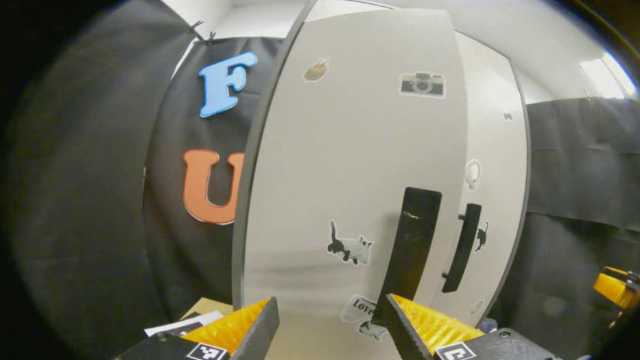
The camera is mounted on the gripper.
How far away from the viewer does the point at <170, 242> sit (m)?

0.775m

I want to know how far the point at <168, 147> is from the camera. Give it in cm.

78.5cm

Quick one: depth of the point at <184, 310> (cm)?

76.3cm

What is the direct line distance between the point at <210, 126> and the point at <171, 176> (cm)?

29.2cm

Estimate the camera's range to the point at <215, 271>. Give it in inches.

31.6in

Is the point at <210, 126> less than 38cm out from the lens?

nope

